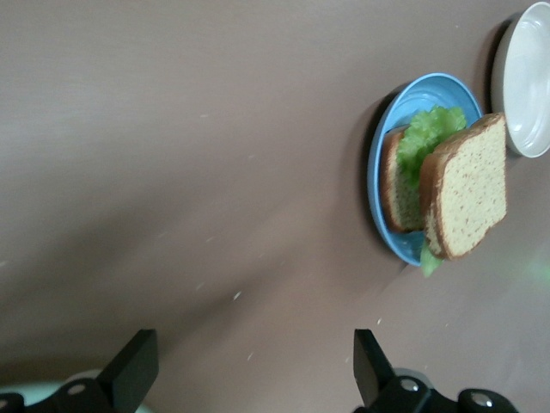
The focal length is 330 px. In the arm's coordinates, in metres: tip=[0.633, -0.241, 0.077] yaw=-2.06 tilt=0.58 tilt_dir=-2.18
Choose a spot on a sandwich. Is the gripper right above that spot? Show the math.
Sandwich: at (449, 196)
Spot straight below the gripper: (195, 282)
Gap right in the picture ≈ 0.202 m
Gap up in the picture ≈ 0.053 m
Picture right, in the arm's axes = (cos(yaw), sin(yaw)) = (cos(-2.06), sin(-2.06)) = (-0.470, -0.883)
Picture up, in the arm's axes = (-sin(yaw), cos(yaw)) = (0.883, -0.470)
Move = gap right · picture right + gap up · picture up = 0.202 · (-0.470, -0.883) + 0.053 · (0.883, -0.470) = (-0.048, -0.203) m
Target = tip + move = (0.633, -0.241) + (-0.048, -0.203) = (0.585, -0.444) m
Length of the move = √((-0.048)² + (-0.203)²) = 0.209 m
Lined up (within 0.02 m)? 0.209 ≥ 0.02, so no
